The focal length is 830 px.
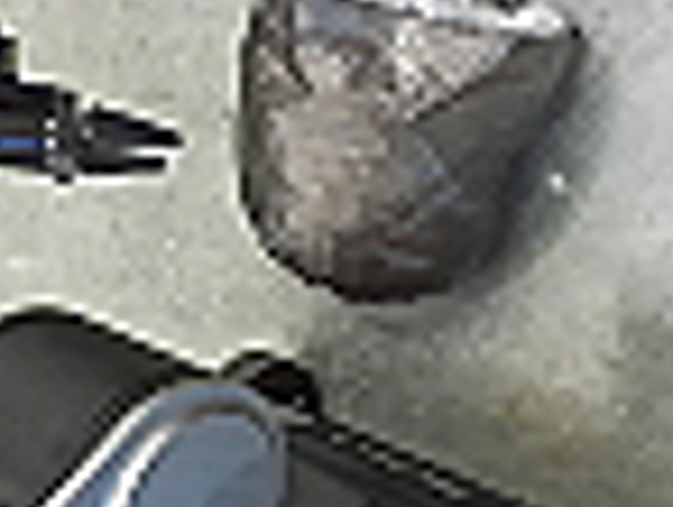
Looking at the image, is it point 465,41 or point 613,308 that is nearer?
point 465,41

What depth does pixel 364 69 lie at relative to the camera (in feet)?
2.158

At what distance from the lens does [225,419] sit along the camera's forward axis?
407 mm

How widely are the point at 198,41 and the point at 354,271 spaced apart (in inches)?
20.64

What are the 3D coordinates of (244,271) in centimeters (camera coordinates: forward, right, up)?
(108.5, -11.5, -2.5)

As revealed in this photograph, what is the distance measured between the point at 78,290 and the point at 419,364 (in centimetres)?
70.6

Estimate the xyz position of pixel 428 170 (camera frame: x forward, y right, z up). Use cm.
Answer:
(67.6, 7.6, 6.7)

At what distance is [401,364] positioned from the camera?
2.943 feet

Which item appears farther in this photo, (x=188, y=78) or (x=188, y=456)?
(x=188, y=78)

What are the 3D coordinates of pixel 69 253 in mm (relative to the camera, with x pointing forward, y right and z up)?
(1390, -424, -2)

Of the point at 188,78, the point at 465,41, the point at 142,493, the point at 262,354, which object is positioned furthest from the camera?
the point at 188,78

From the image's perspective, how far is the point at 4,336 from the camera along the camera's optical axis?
20.46 inches

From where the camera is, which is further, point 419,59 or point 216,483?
point 419,59

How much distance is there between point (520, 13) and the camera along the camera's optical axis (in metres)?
0.707

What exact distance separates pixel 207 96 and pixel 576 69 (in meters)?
0.538

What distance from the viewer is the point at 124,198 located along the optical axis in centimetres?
127.2

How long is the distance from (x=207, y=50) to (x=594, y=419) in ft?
2.275

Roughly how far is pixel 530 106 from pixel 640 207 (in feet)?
0.445

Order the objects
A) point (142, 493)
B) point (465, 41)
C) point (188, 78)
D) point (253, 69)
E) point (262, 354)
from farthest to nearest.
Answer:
point (188, 78) → point (262, 354) → point (253, 69) → point (465, 41) → point (142, 493)

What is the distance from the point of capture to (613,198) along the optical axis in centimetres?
72.3

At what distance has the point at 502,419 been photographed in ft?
2.638

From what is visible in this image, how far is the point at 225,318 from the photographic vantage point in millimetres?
1113

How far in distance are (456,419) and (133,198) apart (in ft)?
2.089
